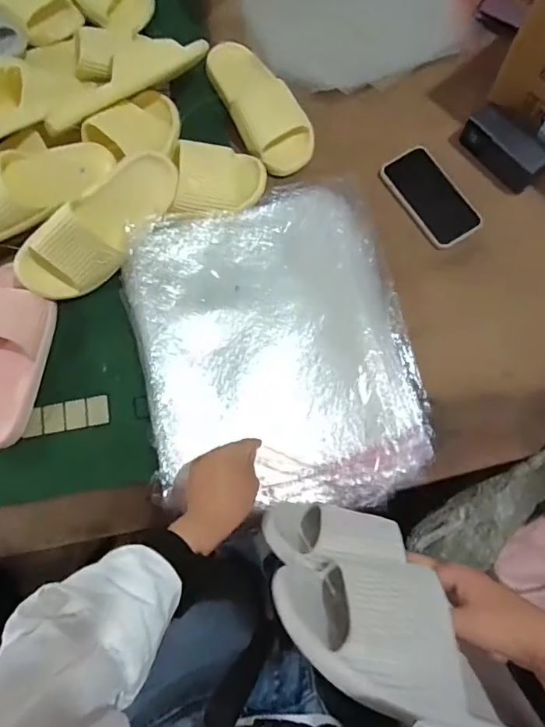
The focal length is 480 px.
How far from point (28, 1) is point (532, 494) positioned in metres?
1.12

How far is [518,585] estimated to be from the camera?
0.70 m

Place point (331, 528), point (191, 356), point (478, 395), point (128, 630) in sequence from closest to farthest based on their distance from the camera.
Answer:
point (128, 630) < point (331, 528) < point (191, 356) < point (478, 395)

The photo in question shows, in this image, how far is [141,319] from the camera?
615mm

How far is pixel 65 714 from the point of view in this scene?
11.29 inches

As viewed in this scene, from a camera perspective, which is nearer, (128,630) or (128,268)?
(128,630)

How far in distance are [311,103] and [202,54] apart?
173mm

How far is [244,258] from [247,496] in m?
0.33

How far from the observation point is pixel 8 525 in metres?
0.61

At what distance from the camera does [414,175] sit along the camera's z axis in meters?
0.71

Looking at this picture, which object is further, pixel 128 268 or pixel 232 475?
pixel 128 268

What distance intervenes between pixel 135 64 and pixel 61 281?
1.037 feet

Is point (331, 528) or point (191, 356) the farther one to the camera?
point (191, 356)

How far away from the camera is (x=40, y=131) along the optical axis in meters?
0.67

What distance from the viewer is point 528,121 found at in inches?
26.88

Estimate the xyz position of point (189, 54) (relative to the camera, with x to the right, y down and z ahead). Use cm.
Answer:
(-11.8, -43.9, 67.8)

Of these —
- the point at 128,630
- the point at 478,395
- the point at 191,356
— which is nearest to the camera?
the point at 128,630

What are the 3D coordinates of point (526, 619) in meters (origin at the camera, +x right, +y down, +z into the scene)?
(0.203, 0.204, 0.381)

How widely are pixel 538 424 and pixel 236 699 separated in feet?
1.64

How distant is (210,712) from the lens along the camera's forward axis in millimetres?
331

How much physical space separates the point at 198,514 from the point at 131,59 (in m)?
0.60

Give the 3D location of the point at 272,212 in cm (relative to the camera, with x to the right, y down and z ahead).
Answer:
(0.1, -21.4, 67.4)

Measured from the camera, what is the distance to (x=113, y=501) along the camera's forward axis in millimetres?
636
